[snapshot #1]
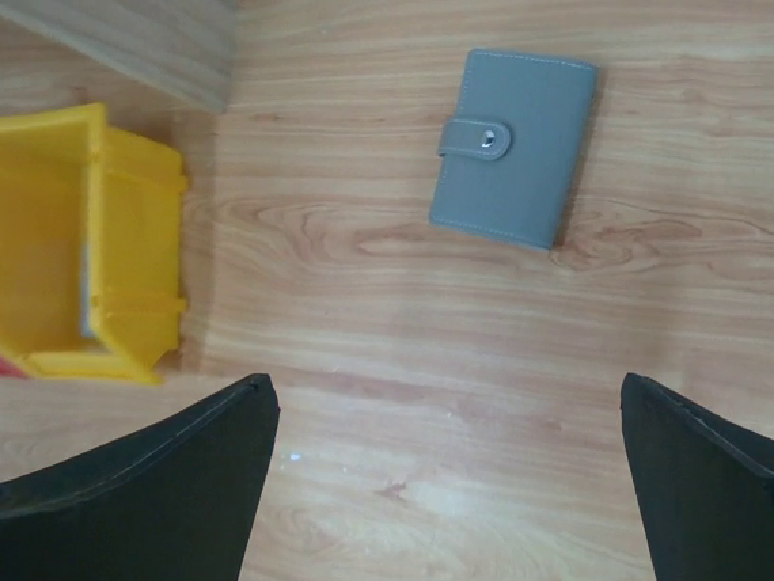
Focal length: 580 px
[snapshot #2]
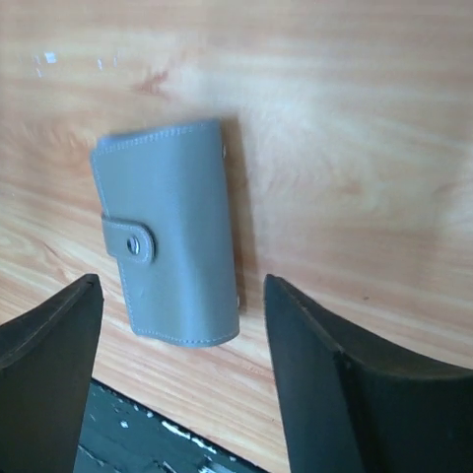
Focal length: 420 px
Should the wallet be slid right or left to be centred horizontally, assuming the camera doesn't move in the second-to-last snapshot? left
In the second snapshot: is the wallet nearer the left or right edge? left
